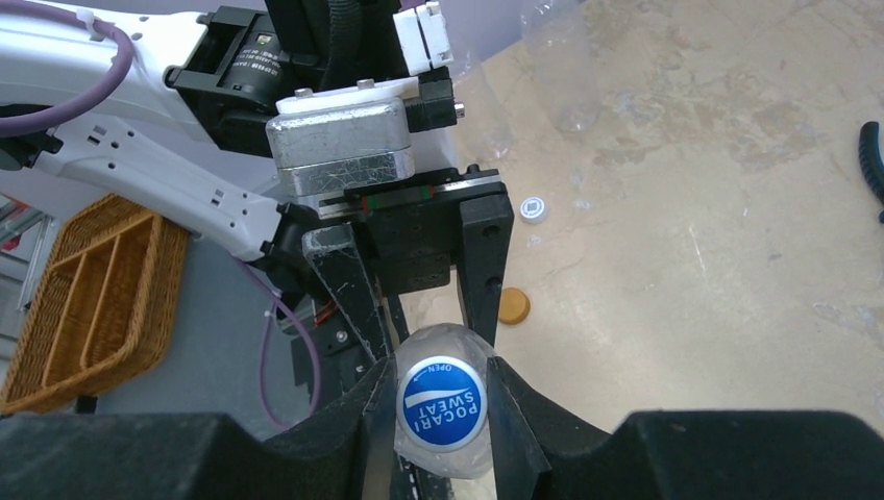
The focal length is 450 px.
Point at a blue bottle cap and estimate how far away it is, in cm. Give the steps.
Location: (440, 398)
Opposite edges: (441, 356), (441, 451)
Apparent size = 451 - 356 = 95 px
True size: about 2.7 cm
Depth = focal length * true size / apparent size = 450 * 2.7 / 95 = 12.8 cm
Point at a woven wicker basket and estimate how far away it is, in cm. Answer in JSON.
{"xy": [96, 333], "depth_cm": 70.8}
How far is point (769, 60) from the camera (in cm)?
50.9
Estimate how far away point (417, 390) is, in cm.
12.9
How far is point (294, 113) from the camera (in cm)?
13.8
